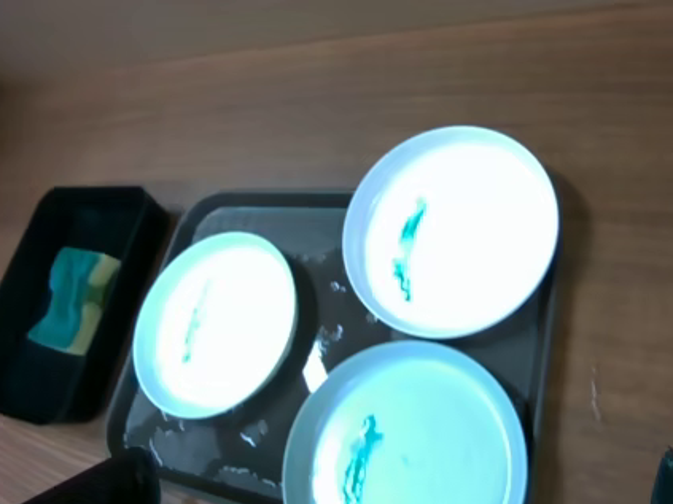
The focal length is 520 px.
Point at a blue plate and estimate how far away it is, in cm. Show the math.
Pixel: (427, 430)
Endpoints: (285, 456), (527, 456)
Apparent size = 527 − 285 = 242 px
Real size ≈ 18.8 cm
Distance from the camera = focal length × real size ÷ apparent size = 520 × 18.8 ÷ 242 = 40.4 cm
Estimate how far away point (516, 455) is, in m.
0.360
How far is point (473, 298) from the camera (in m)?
0.421
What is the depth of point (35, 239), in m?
0.625
